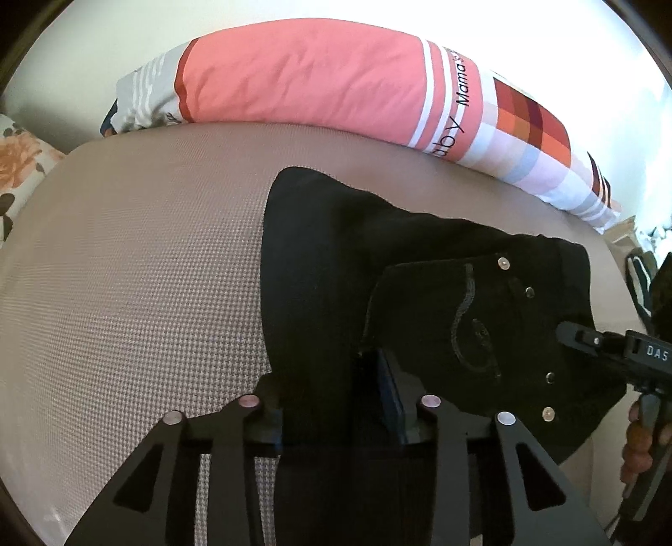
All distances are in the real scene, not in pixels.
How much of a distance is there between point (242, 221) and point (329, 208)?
80mm

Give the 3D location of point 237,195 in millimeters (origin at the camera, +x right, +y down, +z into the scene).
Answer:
(-80, -72, 191)

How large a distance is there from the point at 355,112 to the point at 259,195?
0.517ft

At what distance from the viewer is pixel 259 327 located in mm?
140

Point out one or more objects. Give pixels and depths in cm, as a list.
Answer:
- beige mattress (126, 294): 12.9 cm

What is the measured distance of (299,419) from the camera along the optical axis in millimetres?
92

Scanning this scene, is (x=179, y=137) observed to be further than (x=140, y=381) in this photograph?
Yes

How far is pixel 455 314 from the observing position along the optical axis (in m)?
0.13

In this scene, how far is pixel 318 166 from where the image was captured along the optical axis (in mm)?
232

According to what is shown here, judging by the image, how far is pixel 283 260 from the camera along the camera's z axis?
0.12 meters

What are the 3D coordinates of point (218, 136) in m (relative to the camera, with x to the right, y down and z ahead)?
(-0.134, -0.168, 0.237)

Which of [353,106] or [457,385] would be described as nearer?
[457,385]

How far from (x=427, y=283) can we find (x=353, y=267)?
0.05 m

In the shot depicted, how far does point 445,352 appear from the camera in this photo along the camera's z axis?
12.4cm

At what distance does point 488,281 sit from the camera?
147mm

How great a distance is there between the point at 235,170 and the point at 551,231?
43.1 centimetres

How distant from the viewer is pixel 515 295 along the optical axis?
14.1cm

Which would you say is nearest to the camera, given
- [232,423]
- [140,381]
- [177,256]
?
[232,423]
